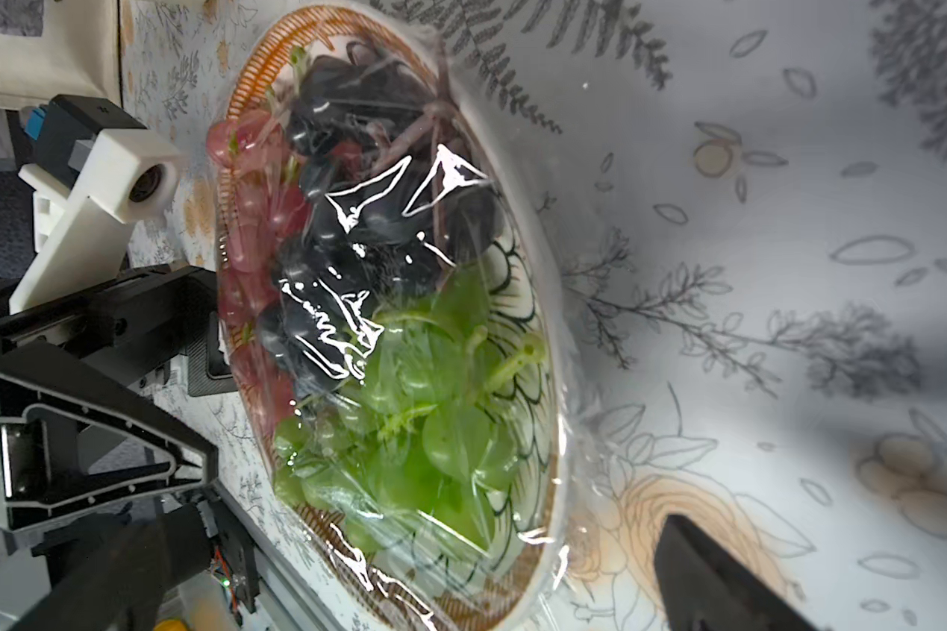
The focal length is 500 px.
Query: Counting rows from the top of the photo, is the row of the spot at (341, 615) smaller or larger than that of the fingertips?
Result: larger
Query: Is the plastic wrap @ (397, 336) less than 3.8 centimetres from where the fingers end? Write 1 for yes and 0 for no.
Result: 0
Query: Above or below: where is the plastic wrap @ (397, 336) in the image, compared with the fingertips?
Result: above
